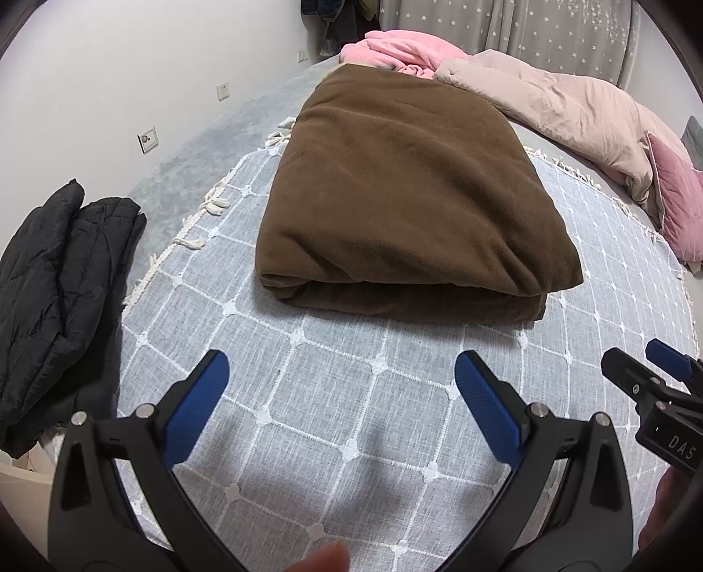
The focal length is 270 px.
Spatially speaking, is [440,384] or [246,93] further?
[246,93]

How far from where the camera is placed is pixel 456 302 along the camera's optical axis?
19.9 cm

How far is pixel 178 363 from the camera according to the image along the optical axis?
18.4 centimetres

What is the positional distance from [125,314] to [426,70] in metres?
0.89

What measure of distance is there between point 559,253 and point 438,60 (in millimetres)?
780

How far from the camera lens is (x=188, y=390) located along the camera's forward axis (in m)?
0.07

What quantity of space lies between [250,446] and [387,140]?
269 mm

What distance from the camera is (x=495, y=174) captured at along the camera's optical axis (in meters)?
0.18

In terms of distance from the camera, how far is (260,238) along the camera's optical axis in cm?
19.8

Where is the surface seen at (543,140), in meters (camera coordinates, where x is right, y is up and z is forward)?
(0.537, 0.380, 0.499)

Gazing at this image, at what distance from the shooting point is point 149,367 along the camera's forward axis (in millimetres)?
178

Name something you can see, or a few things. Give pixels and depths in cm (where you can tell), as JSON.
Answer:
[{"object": "checked bedspread", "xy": [333, 378], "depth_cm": 18.6}, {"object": "black quilted jacket", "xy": [57, 303]}, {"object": "brown garment", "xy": [408, 198], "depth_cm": 18.9}]

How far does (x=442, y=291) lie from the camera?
0.653ft

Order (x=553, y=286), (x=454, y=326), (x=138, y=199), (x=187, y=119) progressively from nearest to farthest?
(x=553, y=286), (x=454, y=326), (x=138, y=199), (x=187, y=119)

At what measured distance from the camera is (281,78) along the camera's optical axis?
1.25 metres

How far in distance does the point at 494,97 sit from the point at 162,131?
47.97 inches

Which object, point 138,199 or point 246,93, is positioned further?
point 246,93

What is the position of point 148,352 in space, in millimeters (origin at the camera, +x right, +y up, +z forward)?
(-171, -62, 185)
